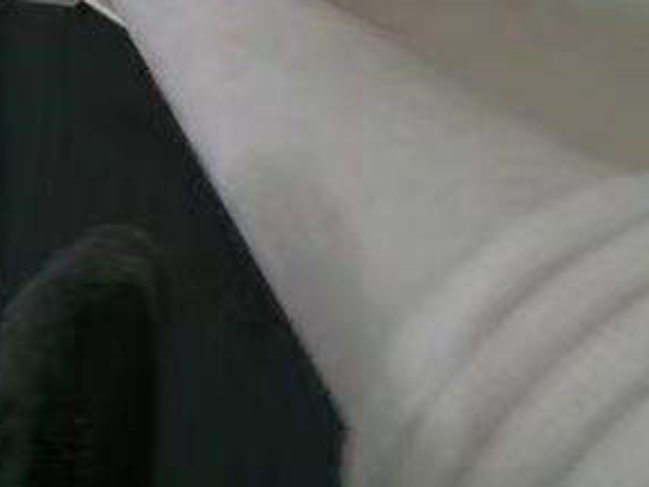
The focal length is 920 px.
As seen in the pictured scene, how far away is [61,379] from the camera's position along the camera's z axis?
73mm

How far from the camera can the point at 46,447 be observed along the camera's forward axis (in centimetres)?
6.8

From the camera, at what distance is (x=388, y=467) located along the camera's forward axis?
70mm

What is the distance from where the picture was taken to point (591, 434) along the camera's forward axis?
64mm

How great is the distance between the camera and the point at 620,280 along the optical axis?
7.0 centimetres

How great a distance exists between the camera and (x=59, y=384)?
2.85 inches

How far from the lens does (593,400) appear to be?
0.066m
